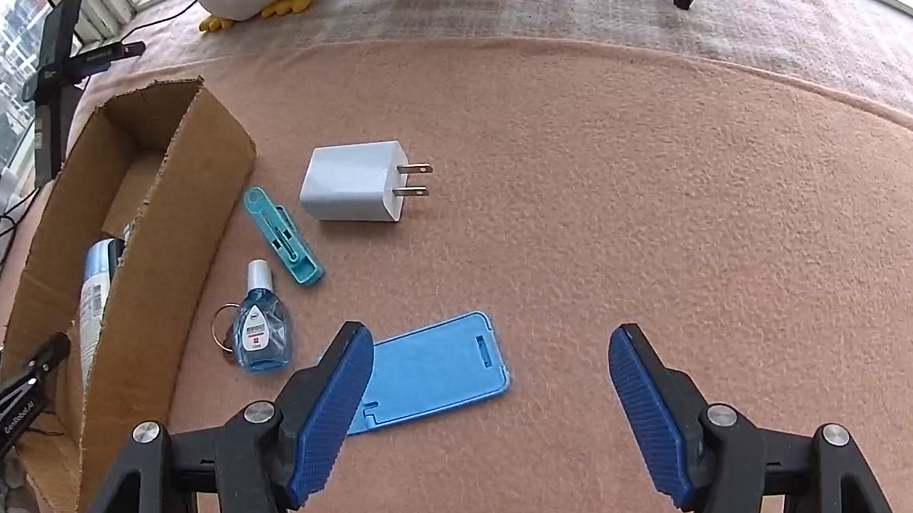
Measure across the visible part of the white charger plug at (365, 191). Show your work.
Real size: about 3.9 cm
Edge pixels: (365, 222), (366, 143)
Size in pixels = sqrt((366 - 365)^2 + (222 - 143)^2) = 79 px
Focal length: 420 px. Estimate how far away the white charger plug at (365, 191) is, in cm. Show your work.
Distance = focal length * real size / size in pixels = 420 * 3.9 / 79 = 20.7 cm
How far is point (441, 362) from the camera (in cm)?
16.6
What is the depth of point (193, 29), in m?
0.36
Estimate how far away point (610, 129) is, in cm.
21.8
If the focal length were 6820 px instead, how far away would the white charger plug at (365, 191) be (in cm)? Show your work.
Distance = focal length * real size / size in pixels = 6820 * 3.9 / 79 = 336.7 cm
